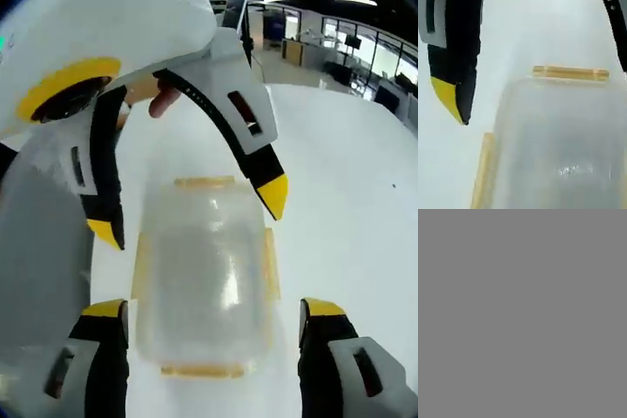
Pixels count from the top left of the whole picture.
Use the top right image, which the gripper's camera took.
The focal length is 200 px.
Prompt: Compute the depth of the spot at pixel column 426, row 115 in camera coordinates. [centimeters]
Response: Around 27.4 cm.

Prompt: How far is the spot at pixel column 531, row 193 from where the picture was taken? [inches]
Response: 7.5 in or so.

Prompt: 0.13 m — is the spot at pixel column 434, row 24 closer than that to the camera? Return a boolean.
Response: True

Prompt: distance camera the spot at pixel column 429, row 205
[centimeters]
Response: Around 21.6 cm.

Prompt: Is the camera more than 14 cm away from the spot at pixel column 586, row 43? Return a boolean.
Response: True

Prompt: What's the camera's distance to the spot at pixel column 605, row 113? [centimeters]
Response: 20.2 cm from the camera.

